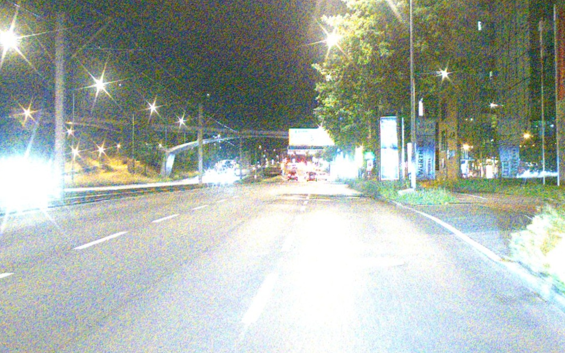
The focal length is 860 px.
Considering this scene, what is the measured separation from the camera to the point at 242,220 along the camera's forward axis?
2055 cm

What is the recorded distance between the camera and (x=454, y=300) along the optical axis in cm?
905

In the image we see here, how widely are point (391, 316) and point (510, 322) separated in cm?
116

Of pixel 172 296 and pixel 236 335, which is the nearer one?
pixel 236 335

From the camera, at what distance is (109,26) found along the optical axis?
3616 centimetres

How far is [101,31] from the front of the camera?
3619 cm

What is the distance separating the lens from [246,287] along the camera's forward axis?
32.8ft

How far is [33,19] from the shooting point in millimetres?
36267

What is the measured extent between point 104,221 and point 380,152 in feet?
129

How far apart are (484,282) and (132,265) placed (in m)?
4.72

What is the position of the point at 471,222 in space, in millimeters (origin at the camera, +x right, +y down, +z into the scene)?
(4165, 980, 18611)

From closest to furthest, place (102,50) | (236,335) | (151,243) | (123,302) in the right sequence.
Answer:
1. (236,335)
2. (123,302)
3. (151,243)
4. (102,50)

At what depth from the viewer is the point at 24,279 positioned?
10.4 meters

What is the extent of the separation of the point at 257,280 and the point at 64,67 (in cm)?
2750

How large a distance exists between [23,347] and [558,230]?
268 inches

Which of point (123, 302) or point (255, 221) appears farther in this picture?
point (255, 221)

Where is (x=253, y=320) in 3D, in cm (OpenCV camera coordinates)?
(-26, 127, 803)

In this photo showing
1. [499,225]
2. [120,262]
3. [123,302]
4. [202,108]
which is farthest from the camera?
[202,108]

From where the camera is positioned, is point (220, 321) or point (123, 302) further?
point (123, 302)

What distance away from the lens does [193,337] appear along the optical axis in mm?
7305

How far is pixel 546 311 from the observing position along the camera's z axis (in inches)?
329

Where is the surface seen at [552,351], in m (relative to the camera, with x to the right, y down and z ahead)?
(2.13, 1.33, 6.63)

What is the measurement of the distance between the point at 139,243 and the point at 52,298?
5630mm
